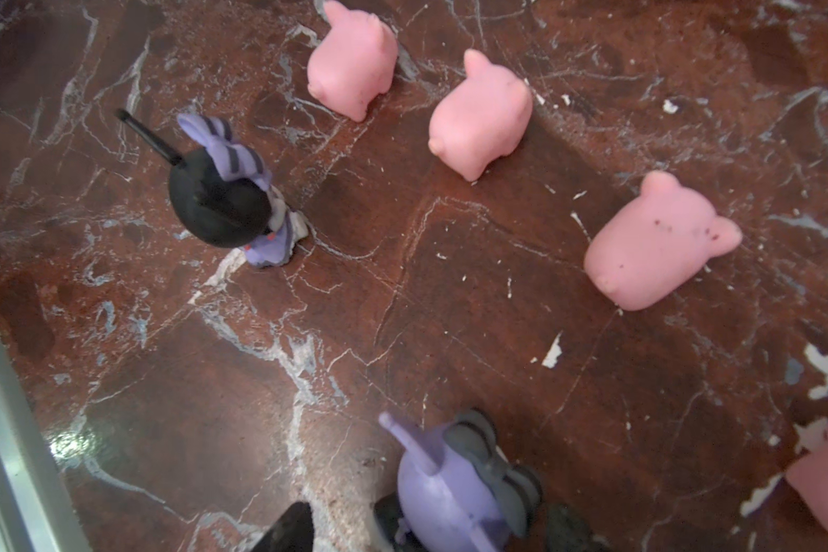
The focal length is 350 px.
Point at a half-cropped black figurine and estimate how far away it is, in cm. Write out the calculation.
Position in the image: (233, 210)
Endpoints: (173, 207), (251, 149)
Size in the image = √((251 - 173)² + (207 - 149)²) = 97 px
True size ≈ 3.3 cm
Depth = focal length · true size / size in the image = 350 · 3.3 / 97 = 11.9 cm
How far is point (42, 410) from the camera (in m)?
0.158
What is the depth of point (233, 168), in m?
0.114
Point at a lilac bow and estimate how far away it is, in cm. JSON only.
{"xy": [236, 160], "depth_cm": 11.4}
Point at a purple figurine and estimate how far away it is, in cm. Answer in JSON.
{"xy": [467, 499], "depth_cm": 9.0}
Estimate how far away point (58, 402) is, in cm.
15.7
